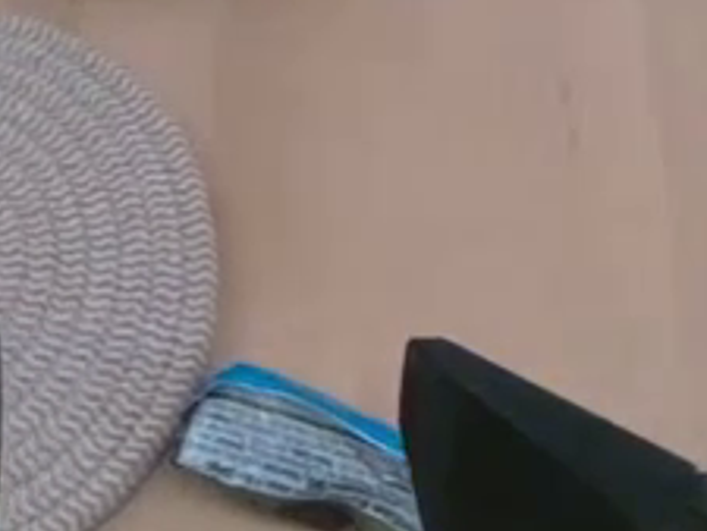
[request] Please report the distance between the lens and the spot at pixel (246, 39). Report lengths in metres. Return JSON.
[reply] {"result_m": 0.347}
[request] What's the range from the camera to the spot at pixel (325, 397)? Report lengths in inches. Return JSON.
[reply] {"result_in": 10.9}
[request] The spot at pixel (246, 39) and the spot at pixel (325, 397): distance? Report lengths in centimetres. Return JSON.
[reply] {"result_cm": 13.4}
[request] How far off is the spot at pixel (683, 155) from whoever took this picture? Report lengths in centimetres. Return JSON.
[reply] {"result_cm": 34.8}
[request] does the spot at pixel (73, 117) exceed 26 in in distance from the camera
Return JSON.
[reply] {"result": false}
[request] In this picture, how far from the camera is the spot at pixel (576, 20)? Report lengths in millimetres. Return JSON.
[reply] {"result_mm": 366}
